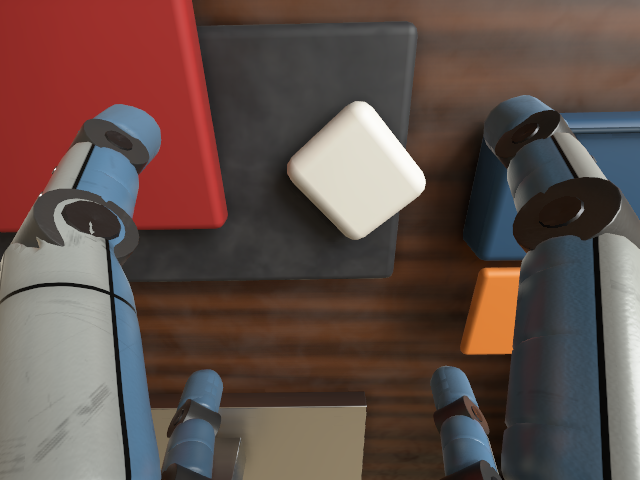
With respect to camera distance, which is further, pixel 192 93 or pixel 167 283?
pixel 167 283

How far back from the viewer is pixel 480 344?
34.8 cm

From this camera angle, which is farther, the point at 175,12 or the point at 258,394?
the point at 258,394

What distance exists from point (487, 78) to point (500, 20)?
0.042 meters

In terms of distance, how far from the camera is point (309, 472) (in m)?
0.542

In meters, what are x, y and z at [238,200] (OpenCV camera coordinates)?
(-0.078, -0.038, 0.316)

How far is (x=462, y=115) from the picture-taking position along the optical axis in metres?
0.300

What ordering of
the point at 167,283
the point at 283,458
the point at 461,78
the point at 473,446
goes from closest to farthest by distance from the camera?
1. the point at 473,446
2. the point at 461,78
3. the point at 167,283
4. the point at 283,458

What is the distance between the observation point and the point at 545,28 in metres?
0.268

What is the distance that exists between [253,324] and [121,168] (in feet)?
1.201

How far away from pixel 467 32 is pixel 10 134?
373 millimetres

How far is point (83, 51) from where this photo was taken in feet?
0.762

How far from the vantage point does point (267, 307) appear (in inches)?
16.04

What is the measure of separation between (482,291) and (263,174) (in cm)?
23.4

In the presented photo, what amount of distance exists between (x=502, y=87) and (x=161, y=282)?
404 millimetres

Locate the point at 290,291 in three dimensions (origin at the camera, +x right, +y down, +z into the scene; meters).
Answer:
(-0.035, 0.062, 0.395)

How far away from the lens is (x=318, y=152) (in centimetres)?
26.5

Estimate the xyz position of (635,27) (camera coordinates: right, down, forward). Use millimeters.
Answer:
(255, -172, 267)

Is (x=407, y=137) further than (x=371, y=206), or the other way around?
(x=407, y=137)

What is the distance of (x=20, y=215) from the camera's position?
29.3 cm

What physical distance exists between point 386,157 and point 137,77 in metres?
0.195

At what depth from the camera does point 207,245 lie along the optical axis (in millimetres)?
340

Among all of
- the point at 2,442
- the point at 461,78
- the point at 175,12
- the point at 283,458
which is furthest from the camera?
the point at 283,458
